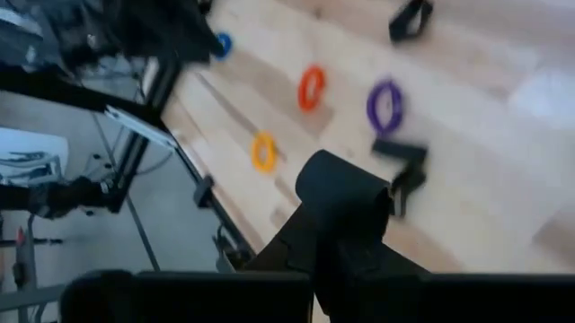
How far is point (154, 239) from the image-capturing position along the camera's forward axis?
2275 mm

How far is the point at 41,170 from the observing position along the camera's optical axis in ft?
9.417

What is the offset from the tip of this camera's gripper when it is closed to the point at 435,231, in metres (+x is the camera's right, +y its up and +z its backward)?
(0.131, -0.047, -0.169)

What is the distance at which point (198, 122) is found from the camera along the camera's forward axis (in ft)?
1.857

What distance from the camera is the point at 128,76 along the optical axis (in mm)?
723

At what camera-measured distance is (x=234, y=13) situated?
53.8 cm

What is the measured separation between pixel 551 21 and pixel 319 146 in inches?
9.64

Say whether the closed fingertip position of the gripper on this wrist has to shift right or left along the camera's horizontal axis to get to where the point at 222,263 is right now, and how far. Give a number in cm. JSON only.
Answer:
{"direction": "left", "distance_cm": 9.7}

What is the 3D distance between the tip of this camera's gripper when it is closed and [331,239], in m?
0.031

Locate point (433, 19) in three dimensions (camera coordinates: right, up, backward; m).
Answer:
(0.154, 0.152, -0.305)

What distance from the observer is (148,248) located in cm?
231.2

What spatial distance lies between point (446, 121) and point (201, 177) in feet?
1.330

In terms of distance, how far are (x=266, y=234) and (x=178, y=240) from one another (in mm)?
1863

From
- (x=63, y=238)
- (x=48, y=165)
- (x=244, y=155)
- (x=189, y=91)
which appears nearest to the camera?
(x=244, y=155)

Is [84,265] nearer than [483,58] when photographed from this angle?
No

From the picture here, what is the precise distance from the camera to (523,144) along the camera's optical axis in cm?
24.5

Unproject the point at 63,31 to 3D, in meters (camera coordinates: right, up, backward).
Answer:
(-0.182, 0.107, -0.235)

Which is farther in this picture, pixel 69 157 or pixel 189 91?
pixel 69 157

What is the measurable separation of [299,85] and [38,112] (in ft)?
15.097

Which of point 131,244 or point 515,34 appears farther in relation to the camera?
point 131,244

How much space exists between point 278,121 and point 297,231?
36.2 centimetres

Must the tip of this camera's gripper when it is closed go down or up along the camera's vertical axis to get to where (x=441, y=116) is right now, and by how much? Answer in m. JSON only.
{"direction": "up", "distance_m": 0.065}

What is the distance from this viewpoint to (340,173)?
0.332 feet

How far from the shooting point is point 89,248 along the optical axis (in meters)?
3.110

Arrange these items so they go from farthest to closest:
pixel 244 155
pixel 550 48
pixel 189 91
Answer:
pixel 189 91 → pixel 244 155 → pixel 550 48

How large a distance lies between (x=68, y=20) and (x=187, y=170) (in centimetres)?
36.0

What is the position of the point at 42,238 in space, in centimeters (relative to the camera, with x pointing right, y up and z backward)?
(-302.8, -92.5, -357.1)
